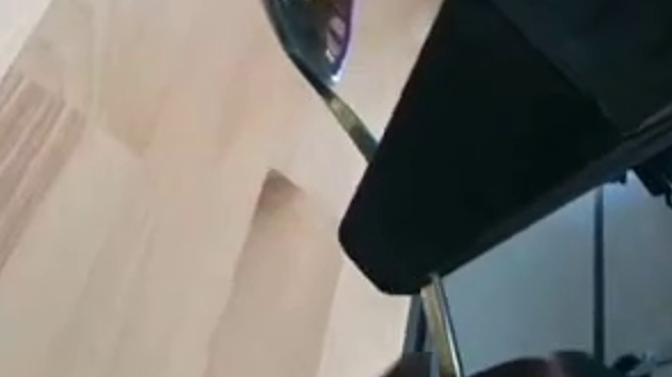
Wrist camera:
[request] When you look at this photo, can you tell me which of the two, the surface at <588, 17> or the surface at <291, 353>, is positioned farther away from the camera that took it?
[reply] The surface at <291, 353>
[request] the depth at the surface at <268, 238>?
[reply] 29.1 cm
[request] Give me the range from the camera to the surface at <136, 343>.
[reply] 23.6 cm
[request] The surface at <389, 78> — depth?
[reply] 39.1 cm
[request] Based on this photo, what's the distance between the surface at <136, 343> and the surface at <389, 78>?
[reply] 20.8 cm
